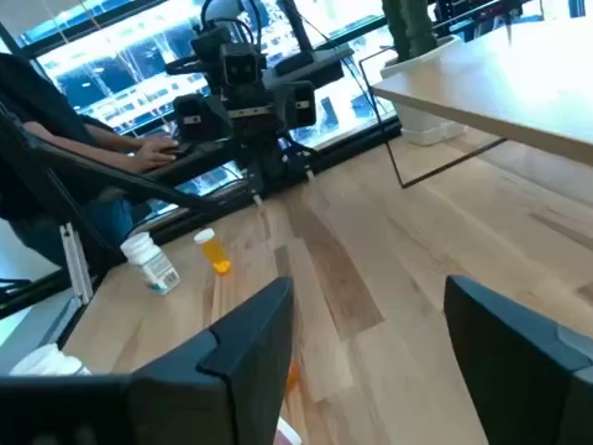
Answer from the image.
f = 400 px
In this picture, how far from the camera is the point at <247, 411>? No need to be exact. Roughly 3 in
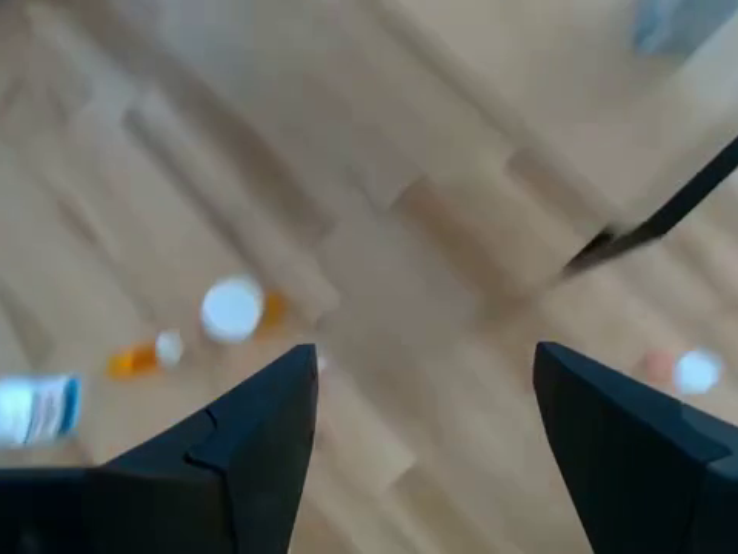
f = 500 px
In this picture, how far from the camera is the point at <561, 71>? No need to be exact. Roughly 11 in
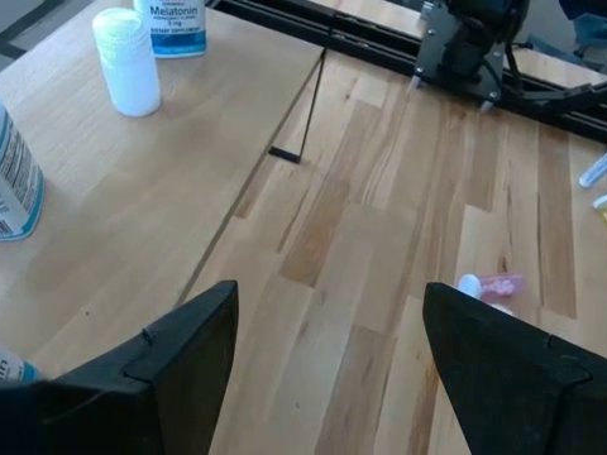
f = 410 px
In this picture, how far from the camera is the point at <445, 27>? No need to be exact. Roughly 24 in
